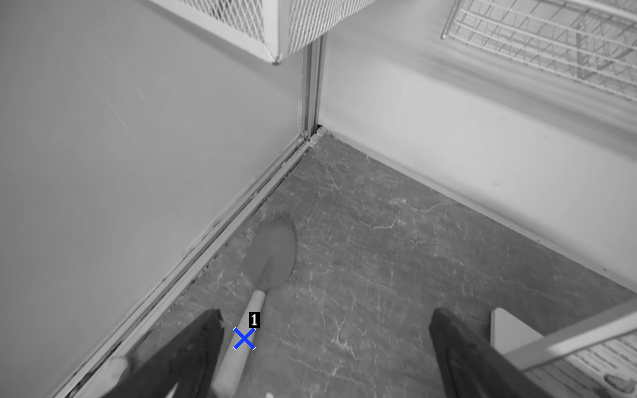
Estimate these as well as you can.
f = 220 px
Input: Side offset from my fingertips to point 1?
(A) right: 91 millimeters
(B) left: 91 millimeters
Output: (B) left: 91 millimeters
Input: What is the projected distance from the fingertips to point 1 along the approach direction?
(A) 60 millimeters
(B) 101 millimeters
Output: (B) 101 millimeters
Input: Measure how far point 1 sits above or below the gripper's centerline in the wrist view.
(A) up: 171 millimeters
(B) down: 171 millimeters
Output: (B) down: 171 millimeters
